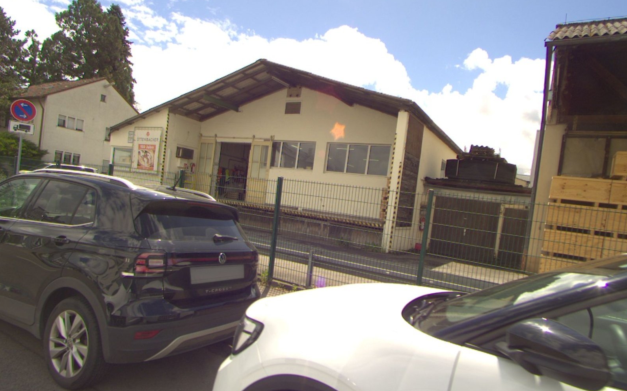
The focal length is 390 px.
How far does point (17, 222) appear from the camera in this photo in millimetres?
3275

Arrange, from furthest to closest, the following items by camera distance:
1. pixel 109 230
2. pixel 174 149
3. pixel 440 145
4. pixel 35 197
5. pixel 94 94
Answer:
pixel 94 94
pixel 174 149
pixel 440 145
pixel 35 197
pixel 109 230

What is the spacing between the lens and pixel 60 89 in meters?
32.0

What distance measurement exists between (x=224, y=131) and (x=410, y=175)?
10667 millimetres

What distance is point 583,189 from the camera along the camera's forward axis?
34.3 ft

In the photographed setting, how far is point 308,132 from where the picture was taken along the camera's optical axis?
57.8 feet

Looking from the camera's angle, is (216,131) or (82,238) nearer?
(82,238)

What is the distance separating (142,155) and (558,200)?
18.4 m

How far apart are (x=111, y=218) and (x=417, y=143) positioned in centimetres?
1246

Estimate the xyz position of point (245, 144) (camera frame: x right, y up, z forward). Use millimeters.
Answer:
(-3459, 2509, 19969)

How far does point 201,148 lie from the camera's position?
21050 mm

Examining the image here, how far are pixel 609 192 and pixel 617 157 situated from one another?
3.85ft

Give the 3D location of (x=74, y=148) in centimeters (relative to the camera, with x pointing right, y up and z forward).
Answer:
(-1960, 371, 3216)

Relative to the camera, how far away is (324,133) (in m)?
17.2

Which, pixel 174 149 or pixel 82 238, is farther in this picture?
pixel 174 149

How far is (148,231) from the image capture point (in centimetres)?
285

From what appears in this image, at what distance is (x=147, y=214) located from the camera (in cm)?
287

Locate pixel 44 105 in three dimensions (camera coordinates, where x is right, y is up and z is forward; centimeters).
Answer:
(-2080, 666, 3046)

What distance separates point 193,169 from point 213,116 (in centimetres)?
290

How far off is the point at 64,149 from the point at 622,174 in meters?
35.4

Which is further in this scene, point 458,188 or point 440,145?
point 440,145

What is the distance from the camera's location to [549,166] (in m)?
11.7

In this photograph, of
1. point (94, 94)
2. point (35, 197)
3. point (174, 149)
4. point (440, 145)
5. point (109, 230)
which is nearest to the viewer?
point (109, 230)
